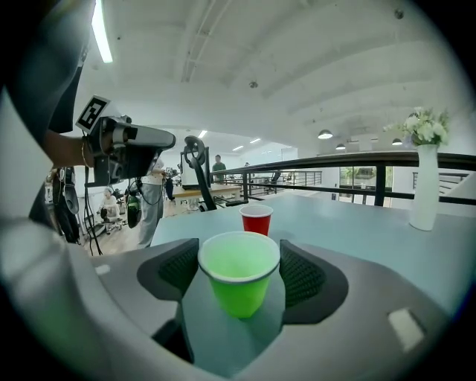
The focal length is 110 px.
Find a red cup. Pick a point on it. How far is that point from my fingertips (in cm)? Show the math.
Where the fingertips would meet: at (231, 239), depth ≈ 10.7 cm
Red cup: at (256, 219), depth ≈ 21.3 cm
Ahead = object depth - fingertip depth = 21.3 - 10.7 = 10.6 cm
Right of the fingertips ≈ 4.2 cm
Down from the fingertips ≈ 1.2 cm
Distance = √(ahead² + right² + down²) = √(10.6² + 4.2² + 1.2²) = 11.5 cm
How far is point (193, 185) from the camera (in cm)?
127.1
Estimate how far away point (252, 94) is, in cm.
314.1
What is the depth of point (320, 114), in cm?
355.7
